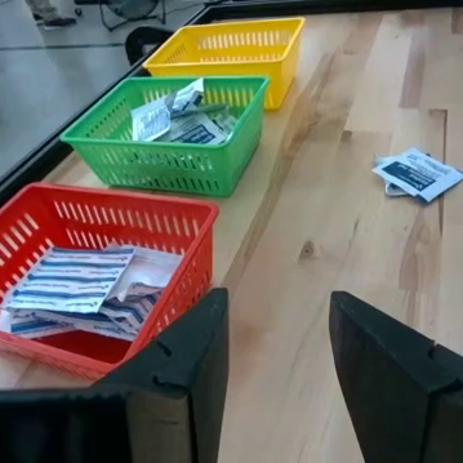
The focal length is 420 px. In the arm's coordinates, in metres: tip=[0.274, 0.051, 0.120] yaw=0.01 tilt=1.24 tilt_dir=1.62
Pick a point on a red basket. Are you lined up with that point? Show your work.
Red basket: pixel (62, 217)
Going straight down, the gripper lands: below the image
Error right in the image ≈ -0.153 m
Error up in the image ≈ 0.168 m
Image right, in the arm's axes = (cos(yaw), sin(yaw)) = (cos(0.01), sin(0.01)) = (1.000, 0.010)
Image up, in the arm's axes = (-sin(yaw), cos(yaw)) = (-0.010, 1.000)
Move = error right · image right + error up · image up = -0.153 · (1.000, 0.010) + 0.168 · (-0.010, 1.000) = (-0.155, 0.166) m
Target = tip + move = (0.274, 0.051) + (-0.155, 0.166) = (0.119, 0.217) m
Distance to move = √((-0.155)² + 0.166²) = 0.227 m
Lined up (within 0.02 m)? 0.227 ≥ 0.02, so no
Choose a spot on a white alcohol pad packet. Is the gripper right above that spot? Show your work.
White alcohol pad packet: pixel (417, 173)
Going straight down, the gripper lands: below the image
Error right in the image ≈ 0.109 m
Error up in the image ≈ 0.201 m
Image right, in the arm's axes = (cos(yaw), sin(yaw)) = (cos(0.01), sin(0.01)) = (1.000, 0.010)
Image up, in the arm's axes = (-sin(yaw), cos(yaw)) = (-0.010, 1.000)
Move = error right · image right + error up · image up = 0.109 · (1.000, 0.010) + 0.201 · (-0.010, 1.000) = (0.107, 0.202) m
Target = tip + move = (0.274, 0.051) + (0.107, 0.202) = (0.381, 0.253) m
Distance to move = √(0.107² + 0.202²) = 0.229 m
Lined up (within 0.02 m)? 0.229 ≥ 0.02, so no
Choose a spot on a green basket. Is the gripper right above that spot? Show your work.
Green basket: pixel (194, 168)
Going straight down, the gripper lands: below the image
Error right in the image ≈ -0.059 m
Error up in the image ≈ 0.209 m
Image right, in the arm's axes = (cos(yaw), sin(yaw)) = (cos(0.01), sin(0.01)) = (1.000, 0.010)
Image up, in the arm's axes = (-sin(yaw), cos(yaw)) = (-0.010, 1.000)
Move = error right · image right + error up · image up = -0.059 · (1.000, 0.010) + 0.209 · (-0.010, 1.000) = (-0.061, 0.208) m
Target = tip + move = (0.274, 0.051) + (-0.061, 0.208) = (0.213, 0.259) m
Distance to move = √((-0.061)² + 0.208²) = 0.217 m
Lined up (within 0.02 m)? 0.217 ≥ 0.02, so no
